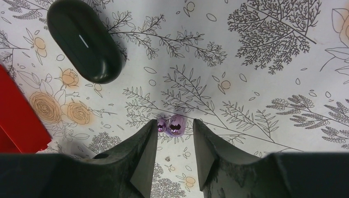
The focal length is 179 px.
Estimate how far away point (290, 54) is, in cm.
12.6
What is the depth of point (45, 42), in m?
0.159
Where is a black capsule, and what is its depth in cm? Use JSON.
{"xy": [86, 40], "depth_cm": 12.6}
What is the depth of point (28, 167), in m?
0.032
